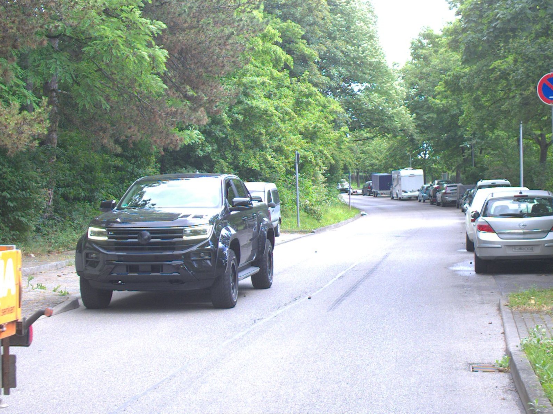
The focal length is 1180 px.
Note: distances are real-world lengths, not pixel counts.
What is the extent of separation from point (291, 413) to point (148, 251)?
7293mm

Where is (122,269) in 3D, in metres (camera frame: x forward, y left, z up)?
(15.27, 1.99, -0.81)

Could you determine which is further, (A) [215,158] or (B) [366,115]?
(B) [366,115]

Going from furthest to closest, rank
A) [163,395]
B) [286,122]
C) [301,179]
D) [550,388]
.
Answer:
[301,179]
[286,122]
[163,395]
[550,388]

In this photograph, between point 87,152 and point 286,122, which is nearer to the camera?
point 87,152

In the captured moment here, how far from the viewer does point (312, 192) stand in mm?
49824

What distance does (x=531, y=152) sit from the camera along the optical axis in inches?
2792

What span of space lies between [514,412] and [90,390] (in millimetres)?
3234

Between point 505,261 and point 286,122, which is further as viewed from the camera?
point 286,122

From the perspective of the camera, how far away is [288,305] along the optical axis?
52.4 feet

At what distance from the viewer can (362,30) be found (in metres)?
77.7

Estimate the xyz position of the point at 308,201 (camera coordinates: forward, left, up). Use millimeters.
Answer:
(43453, -1164, 191)

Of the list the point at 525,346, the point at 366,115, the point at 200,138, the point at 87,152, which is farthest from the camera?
the point at 366,115

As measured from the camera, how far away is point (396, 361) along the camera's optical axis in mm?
10623

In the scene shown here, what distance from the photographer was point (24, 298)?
6.73 m

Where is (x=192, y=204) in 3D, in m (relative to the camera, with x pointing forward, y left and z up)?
(18.59, 1.32, 0.04)

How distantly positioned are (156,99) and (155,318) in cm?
1973

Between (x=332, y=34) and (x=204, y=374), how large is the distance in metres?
67.3

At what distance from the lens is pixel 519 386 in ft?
30.1

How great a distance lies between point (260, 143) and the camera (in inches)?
1852

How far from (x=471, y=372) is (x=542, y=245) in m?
10.6

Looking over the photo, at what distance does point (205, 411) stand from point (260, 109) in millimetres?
36229

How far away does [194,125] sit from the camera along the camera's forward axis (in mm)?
38631
